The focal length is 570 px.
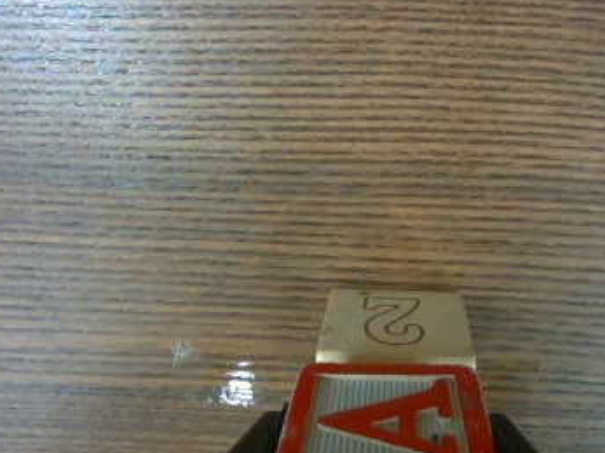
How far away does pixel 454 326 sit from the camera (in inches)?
4.30

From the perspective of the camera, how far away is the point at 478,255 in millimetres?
125

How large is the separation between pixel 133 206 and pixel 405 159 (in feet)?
0.20

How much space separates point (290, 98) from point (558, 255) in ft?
0.23

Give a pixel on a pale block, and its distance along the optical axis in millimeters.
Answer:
(393, 323), 112 millimeters

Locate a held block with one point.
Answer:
(386, 434)

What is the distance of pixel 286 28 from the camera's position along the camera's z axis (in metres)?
0.12

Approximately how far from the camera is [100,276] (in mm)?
142

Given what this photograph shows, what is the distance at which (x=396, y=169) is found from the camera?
0.401ft

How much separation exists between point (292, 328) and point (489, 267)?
1.94 inches

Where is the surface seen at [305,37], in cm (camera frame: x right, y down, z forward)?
(0.1, -3.8, 11.7)

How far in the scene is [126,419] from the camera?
6.07 inches

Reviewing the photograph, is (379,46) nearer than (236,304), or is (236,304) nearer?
(379,46)

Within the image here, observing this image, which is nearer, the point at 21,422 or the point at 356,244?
the point at 356,244

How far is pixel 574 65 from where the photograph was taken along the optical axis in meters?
0.11

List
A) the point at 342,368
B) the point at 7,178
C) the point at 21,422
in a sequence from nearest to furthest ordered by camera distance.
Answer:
the point at 342,368
the point at 7,178
the point at 21,422

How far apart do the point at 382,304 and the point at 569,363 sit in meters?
0.05

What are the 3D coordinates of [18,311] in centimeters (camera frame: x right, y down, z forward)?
(-6.8, 2.1, 14.8)

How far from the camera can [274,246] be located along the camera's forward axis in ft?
0.43
